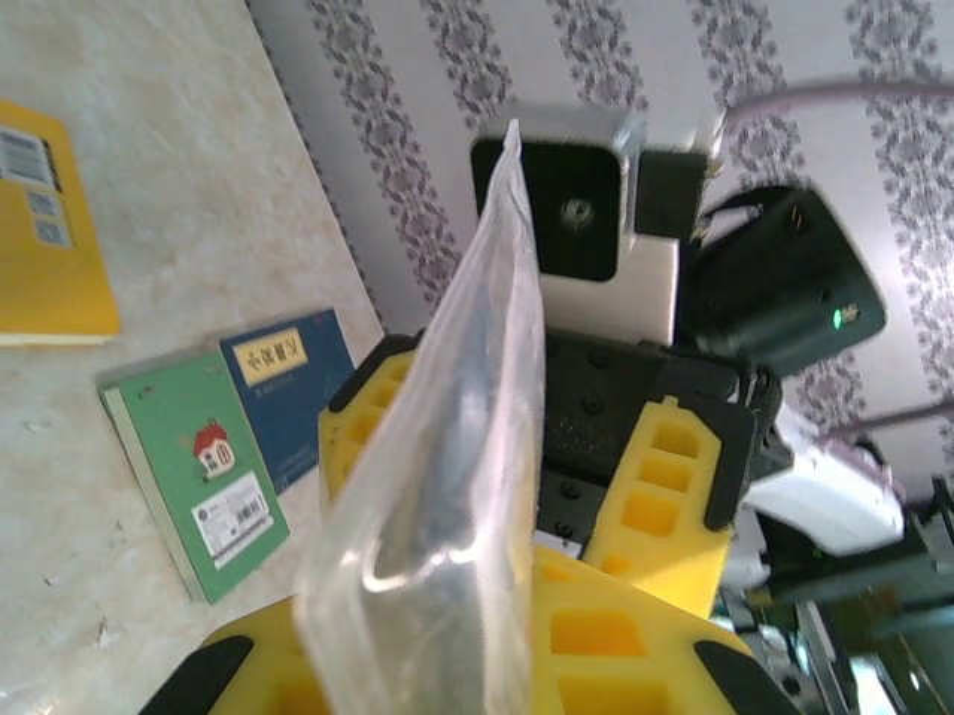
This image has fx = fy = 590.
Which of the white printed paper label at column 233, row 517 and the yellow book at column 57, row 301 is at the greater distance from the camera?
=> the white printed paper label
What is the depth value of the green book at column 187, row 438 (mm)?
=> 371 millimeters
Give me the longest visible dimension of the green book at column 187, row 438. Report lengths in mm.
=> 147 millimeters
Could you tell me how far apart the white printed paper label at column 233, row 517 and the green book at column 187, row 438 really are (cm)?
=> 6.3 centimeters
